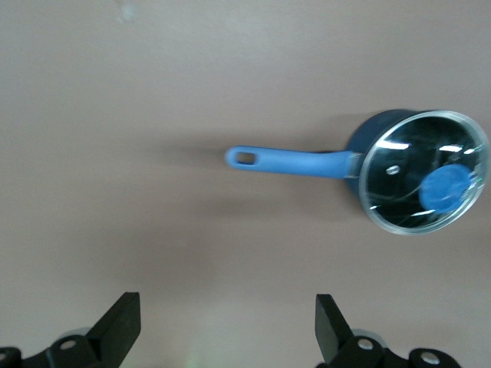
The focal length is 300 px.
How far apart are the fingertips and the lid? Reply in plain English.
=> 12.1 in from the fingertips.
